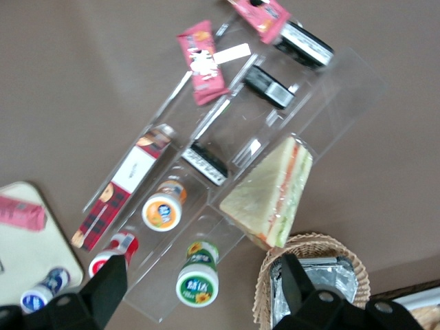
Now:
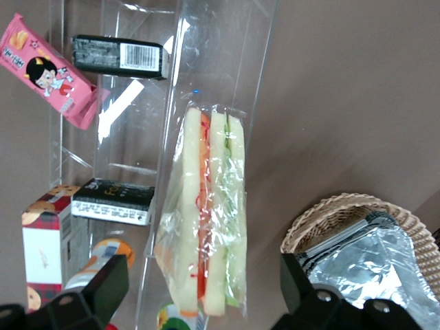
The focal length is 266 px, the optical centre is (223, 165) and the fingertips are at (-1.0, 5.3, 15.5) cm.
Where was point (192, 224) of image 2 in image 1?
[276, 196]
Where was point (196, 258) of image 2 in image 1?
[273, 214]
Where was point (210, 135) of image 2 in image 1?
[296, 157]
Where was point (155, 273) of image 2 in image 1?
[205, 218]
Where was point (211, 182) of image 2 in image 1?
[289, 181]
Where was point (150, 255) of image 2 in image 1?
[211, 205]
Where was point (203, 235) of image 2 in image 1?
[278, 205]
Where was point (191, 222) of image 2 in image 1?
[276, 195]
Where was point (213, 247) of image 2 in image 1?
[279, 213]
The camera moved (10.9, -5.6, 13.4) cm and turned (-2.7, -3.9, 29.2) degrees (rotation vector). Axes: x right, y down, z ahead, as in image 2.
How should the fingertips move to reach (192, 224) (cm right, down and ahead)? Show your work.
Match in image 1: (276, 196)
Lens distortion: small
With the camera's turn undone = (276, 196) rotated by (2.7, 3.9, -29.2) degrees = (300, 150)
Shift in x = 300 - 192 = 108 px
Pixels from centre = 300 - 223 = 77 px
Depth = (focal length * move right - pixels from centre * move ahead) / shift = (266 * 10.9 - 77 * 13.4) / 108 = (2899.4 - 1031.8) / 108 = 1867.6 / 108 = 17.3 cm
Right of the camera = (x - centre x) * depth / focal length = (192 - 223) * 17.3 / 266 = -2.0 cm
Down from the camera = (y - centre y) * depth / focal length = (224 - 165) * 17.3 / 266 = 3.8 cm
Offset = (right, down, depth) - fingertips = (-2.0, 3.8, 17.3) - (-1.0, 5.3, 15.5) = (-1.0, -1.5, 1.8) cm
Would closing now pinch that exact spot? no
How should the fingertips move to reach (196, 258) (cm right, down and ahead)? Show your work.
Match in image 1: (273, 214)
Lens distortion: small
With the camera's turn undone = (273, 214) rotated by (2.7, 3.9, -29.2) degrees = (306, 167)
Shift in x = 306 - 196 = 110 px
Pixels from centre = 306 - 223 = 83 px
Depth = (focal length * move right - pixels from centre * move ahead) / shift = (266 * 10.9 - 83 * 13.4) / 110 = (2899.4 - 1112.2) / 110 = 1787.2 / 110 = 16.2 cm
Right of the camera = (x - centre x) * depth / focal length = (196 - 223) * 16.2 / 266 = -1.6 cm
Down from the camera = (y - centre y) * depth / focal length = (258 - 165) * 16.2 / 266 = 5.7 cm
Offset = (right, down, depth) - fingertips = (-1.6, 5.7, 16.2) - (-1.0, 5.3, 15.5) = (-0.6, 0.4, 0.7) cm
Would closing now pinch that exact spot? maybe
